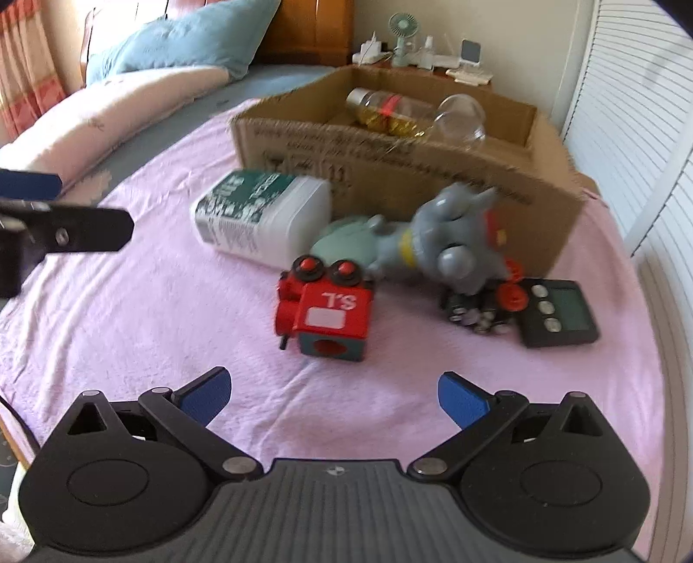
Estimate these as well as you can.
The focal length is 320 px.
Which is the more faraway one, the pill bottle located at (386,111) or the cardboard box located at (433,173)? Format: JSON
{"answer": "pill bottle"}
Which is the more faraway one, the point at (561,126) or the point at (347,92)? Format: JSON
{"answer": "point at (561,126)"}
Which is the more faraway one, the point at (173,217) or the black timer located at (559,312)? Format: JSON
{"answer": "point at (173,217)"}
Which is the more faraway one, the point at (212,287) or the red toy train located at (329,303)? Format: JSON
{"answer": "point at (212,287)"}
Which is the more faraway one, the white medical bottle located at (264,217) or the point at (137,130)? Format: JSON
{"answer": "point at (137,130)"}
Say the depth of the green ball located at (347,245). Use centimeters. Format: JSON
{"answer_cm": 19.7}
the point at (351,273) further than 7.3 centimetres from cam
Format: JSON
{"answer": true}
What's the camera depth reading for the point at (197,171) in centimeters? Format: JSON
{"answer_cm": 30.3}
